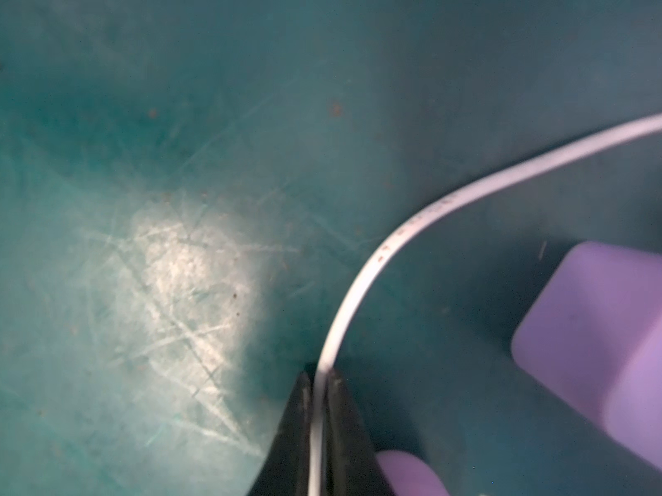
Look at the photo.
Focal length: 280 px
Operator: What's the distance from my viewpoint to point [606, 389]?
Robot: Approximately 3.1 inches
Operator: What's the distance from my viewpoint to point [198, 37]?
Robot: Approximately 3.1 inches
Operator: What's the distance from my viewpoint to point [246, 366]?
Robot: Approximately 3.8 inches
